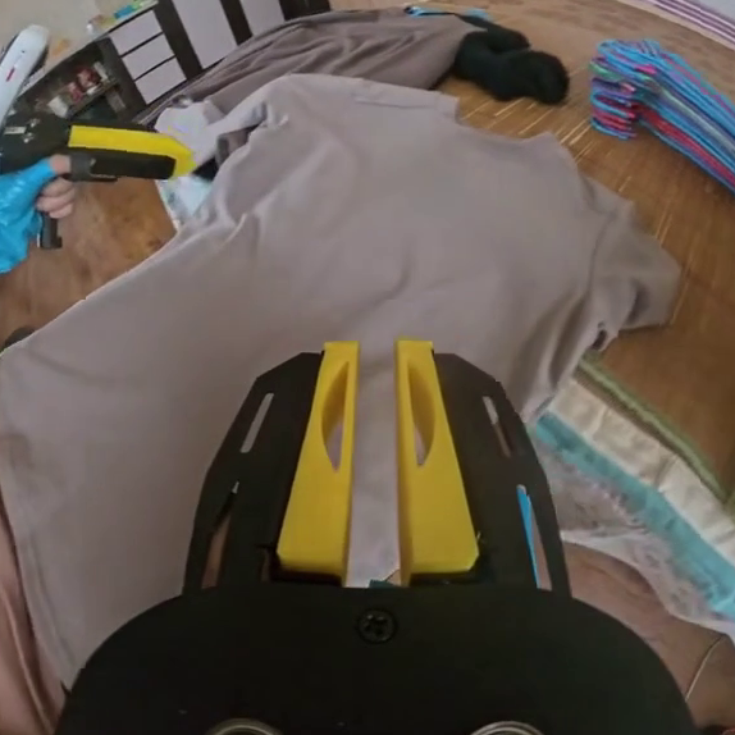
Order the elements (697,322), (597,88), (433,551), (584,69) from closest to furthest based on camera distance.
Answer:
(433,551) < (697,322) < (597,88) < (584,69)

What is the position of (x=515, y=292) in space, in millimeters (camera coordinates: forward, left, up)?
(347, -154, 77)

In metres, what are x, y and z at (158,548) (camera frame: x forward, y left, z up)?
(0.238, 0.167, -0.146)

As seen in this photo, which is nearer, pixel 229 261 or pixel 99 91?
pixel 229 261

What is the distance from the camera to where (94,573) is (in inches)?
8.61

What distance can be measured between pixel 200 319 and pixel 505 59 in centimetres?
70.5

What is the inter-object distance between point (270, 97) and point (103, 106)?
3564 mm

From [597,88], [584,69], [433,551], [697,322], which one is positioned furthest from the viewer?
[584,69]

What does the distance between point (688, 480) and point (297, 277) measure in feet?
1.586

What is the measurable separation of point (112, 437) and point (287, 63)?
0.889 m

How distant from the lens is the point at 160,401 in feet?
1.053

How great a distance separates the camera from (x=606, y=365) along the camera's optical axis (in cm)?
32.5

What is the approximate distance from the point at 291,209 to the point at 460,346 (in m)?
0.284

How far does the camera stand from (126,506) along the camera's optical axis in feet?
0.843

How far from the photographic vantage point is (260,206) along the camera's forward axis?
1.462 feet

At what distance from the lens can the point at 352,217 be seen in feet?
1.389

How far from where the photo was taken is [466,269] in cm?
37.2

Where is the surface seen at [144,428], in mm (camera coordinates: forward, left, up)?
(303, 213, -60)

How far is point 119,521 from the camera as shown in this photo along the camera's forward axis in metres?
0.248

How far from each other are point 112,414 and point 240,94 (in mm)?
718

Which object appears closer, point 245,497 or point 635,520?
point 245,497

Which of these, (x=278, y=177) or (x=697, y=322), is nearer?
(x=697, y=322)

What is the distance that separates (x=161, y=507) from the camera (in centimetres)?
25.8
